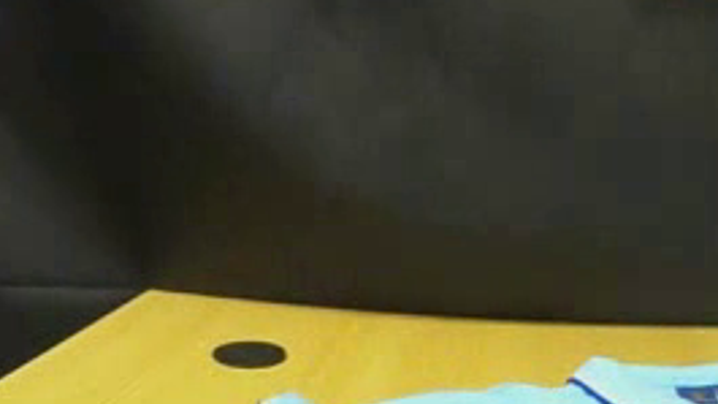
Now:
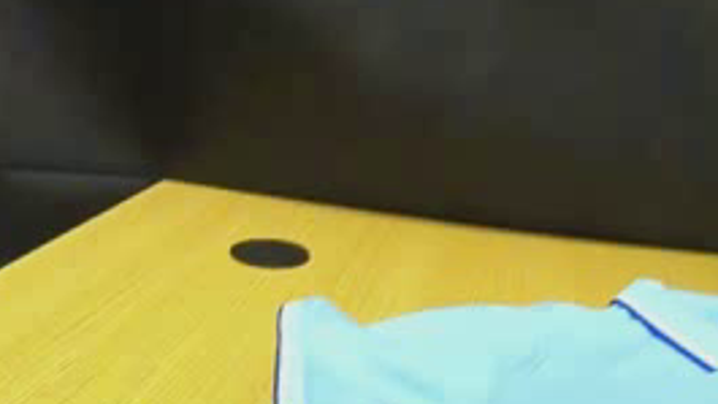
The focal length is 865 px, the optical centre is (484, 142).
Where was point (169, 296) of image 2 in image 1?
[157, 397]
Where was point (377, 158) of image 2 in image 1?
[346, 257]
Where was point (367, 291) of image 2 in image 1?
[338, 385]
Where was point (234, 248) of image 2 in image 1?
[216, 350]
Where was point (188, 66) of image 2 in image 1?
[163, 180]
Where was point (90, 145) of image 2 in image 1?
[78, 260]
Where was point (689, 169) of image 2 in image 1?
[640, 248]
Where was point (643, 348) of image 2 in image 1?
out of view
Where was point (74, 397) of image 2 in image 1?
out of view
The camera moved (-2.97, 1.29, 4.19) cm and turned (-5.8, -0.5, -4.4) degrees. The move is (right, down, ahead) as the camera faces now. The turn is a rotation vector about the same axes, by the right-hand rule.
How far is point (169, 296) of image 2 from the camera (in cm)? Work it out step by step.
Same point in image 1: (157, 397)
Lens distortion: too large to triangulate
Depth by eye ≈ 45.6 cm
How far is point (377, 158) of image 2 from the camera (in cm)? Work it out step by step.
Same point in image 1: (346, 257)
Lens distortion: too large to triangulate
Depth by eye ≈ 64.1 cm
